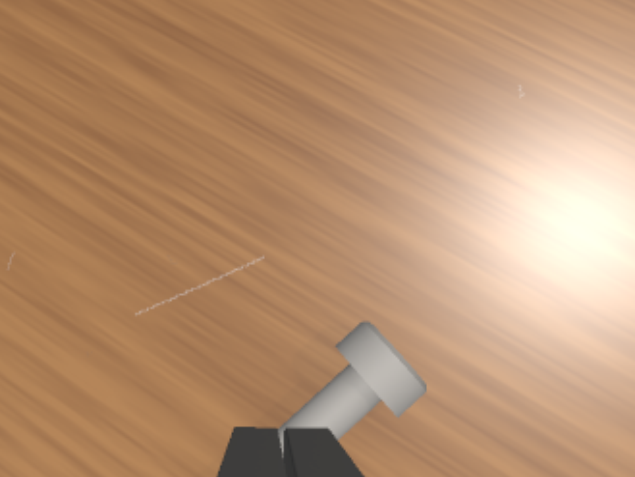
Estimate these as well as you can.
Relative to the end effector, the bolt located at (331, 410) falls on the right.
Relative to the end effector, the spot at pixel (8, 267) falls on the left.
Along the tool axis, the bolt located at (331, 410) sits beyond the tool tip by 9 centimeters.
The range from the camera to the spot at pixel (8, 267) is 25 centimeters.
